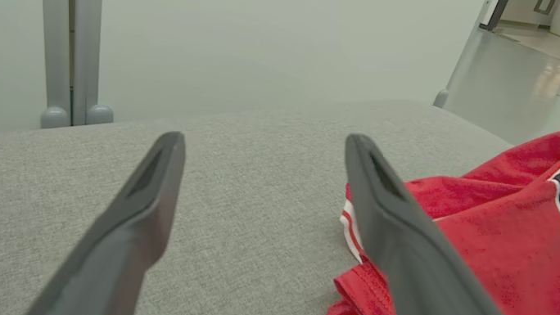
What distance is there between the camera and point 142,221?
0.078m

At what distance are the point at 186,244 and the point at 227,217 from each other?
4.1cm

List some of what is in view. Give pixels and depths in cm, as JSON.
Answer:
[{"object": "shirt", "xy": [531, 267], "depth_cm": 25.4}]

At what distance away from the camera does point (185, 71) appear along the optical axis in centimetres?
70.5

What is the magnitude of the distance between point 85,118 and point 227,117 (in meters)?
0.335

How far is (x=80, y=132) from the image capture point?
0.355m

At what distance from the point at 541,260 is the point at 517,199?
3.9 cm

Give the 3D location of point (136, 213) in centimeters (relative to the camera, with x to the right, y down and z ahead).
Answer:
(-2.8, 1.1, 7.8)

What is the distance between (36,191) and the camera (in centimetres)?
26.5

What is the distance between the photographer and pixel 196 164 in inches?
13.30

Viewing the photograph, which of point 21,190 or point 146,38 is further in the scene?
point 146,38

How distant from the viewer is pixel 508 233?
255 millimetres

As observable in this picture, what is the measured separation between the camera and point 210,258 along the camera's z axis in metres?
0.253

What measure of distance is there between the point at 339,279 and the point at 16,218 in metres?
0.201

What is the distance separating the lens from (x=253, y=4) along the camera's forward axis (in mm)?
708

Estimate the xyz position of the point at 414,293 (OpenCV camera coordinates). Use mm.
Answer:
(23, 24, 73)

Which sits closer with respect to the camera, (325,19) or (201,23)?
(201,23)

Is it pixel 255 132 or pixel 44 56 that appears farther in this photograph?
pixel 44 56
